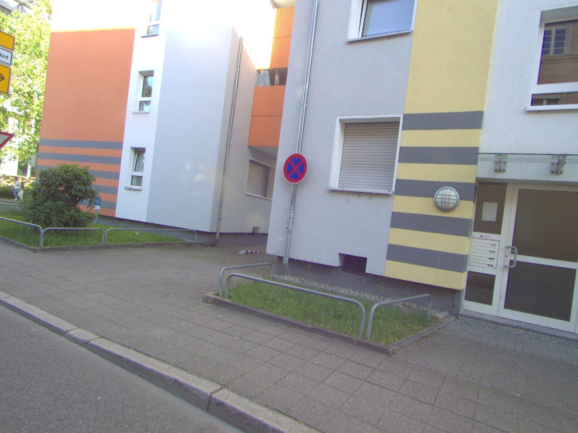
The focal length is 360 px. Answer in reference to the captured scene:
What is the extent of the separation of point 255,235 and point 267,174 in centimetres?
260

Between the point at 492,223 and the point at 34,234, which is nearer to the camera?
the point at 492,223

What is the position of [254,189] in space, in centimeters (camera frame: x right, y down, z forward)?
(-141, -105, 1466)

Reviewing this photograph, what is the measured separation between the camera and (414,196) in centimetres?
608

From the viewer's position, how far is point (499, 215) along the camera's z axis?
5.77 m

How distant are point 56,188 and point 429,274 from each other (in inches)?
357

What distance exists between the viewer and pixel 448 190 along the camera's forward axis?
577 cm

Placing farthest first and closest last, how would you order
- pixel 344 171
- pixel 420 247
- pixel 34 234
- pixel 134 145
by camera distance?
pixel 134 145 > pixel 34 234 > pixel 344 171 > pixel 420 247

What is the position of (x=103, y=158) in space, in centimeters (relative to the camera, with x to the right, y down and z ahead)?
(-737, -223, 1441)

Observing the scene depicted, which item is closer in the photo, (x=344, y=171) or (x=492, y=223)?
(x=492, y=223)

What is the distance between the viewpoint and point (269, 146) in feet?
42.5

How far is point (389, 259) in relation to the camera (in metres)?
6.23

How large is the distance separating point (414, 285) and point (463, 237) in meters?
1.16

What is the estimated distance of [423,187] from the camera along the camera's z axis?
6001mm

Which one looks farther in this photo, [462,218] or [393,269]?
[393,269]

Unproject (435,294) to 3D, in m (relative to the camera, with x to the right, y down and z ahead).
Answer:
(2.49, 1.27, 5.94)

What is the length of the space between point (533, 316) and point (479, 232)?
57.8 inches

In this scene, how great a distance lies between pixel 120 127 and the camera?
14034 millimetres

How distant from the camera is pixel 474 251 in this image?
5.94 m

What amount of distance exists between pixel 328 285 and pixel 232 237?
7129 mm

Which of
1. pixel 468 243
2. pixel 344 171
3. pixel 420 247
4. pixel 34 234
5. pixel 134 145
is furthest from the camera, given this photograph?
pixel 134 145

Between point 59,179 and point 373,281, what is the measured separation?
796cm

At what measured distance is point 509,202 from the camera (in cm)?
571
